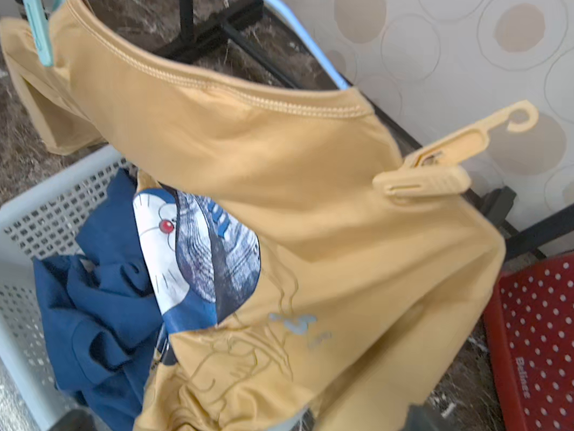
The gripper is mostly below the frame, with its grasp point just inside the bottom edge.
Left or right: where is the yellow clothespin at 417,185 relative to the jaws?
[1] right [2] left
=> 1
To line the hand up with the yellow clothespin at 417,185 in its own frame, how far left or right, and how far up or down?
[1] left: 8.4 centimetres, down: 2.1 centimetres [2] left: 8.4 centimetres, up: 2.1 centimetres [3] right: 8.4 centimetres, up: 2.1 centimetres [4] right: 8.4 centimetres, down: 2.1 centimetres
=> 3
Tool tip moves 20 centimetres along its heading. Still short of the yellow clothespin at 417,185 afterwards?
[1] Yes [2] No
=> 2
